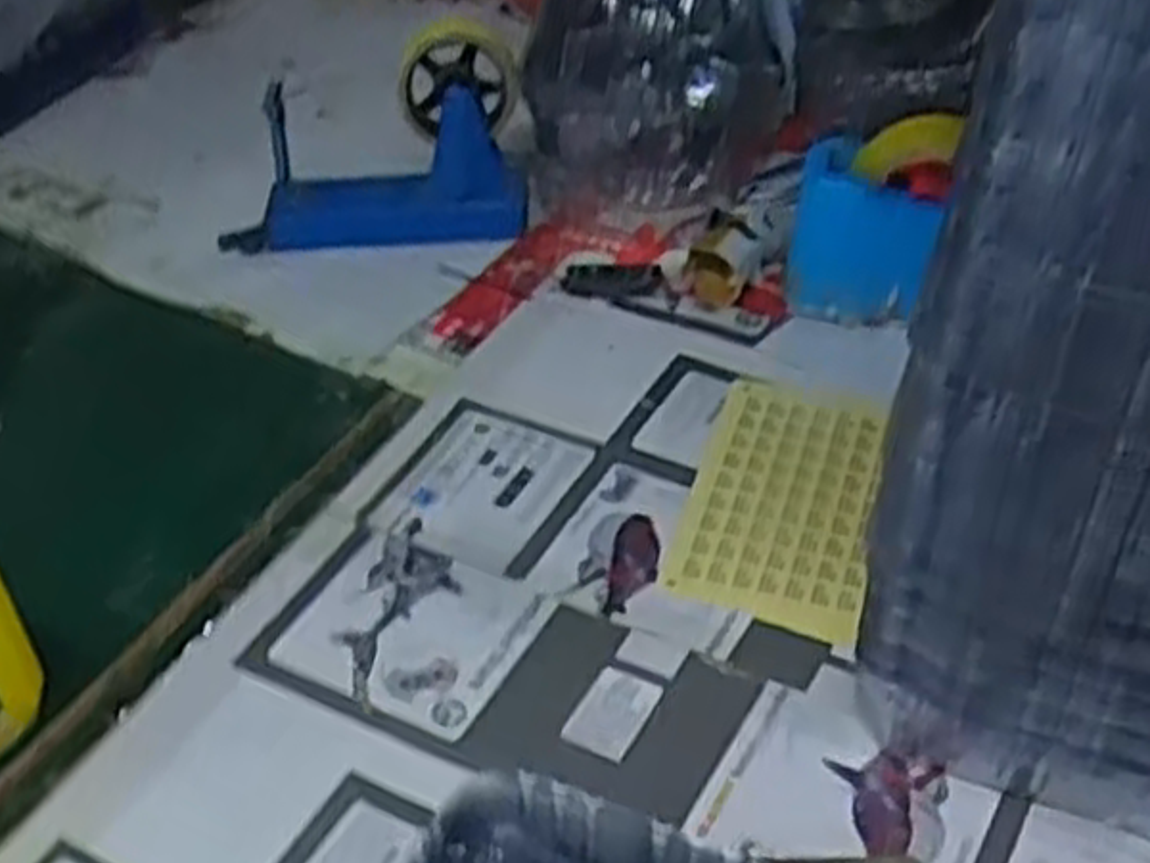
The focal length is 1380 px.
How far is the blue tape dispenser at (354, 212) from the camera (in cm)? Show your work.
Endpoints: (219, 237), (519, 235)
Real size ≈ 22.8 cm
Size in the image = √((519 - 219)² + (237 - 235)²) = 300 px
Distance from the camera = focal length × real size / size in the image = 1380 × 22.8 / 300 = 104.9 cm
